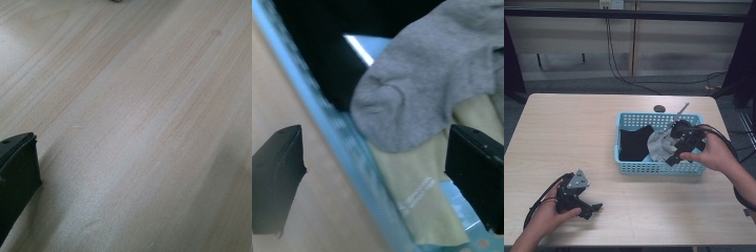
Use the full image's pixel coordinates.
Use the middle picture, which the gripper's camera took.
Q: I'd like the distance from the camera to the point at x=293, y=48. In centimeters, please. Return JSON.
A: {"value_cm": 14.2}
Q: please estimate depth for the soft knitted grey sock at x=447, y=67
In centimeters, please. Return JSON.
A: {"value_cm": 18.0}
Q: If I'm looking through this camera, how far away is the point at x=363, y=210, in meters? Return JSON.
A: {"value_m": 0.200}
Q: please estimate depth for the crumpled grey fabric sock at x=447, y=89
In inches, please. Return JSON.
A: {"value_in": 7.1}
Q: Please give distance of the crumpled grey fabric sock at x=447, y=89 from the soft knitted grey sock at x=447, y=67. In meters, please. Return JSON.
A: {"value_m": 0.017}
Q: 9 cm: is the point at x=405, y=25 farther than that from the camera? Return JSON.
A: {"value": true}
